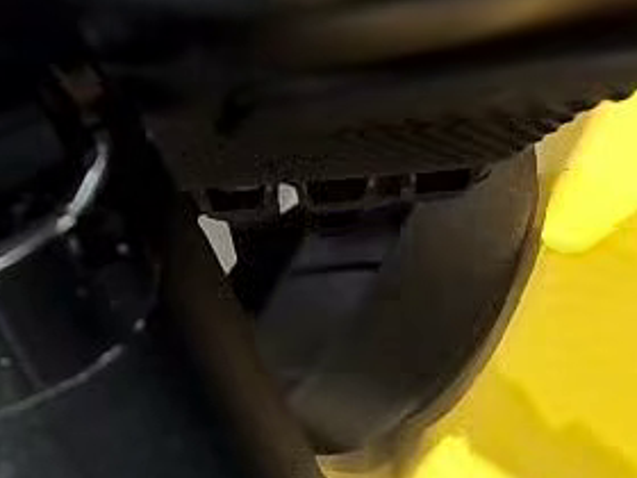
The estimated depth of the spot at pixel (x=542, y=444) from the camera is 15.2 cm.
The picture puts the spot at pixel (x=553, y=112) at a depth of 7.2 cm.
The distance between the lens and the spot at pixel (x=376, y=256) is 17.7 cm.
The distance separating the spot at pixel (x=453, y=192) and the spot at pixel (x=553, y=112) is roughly 3.6 cm.
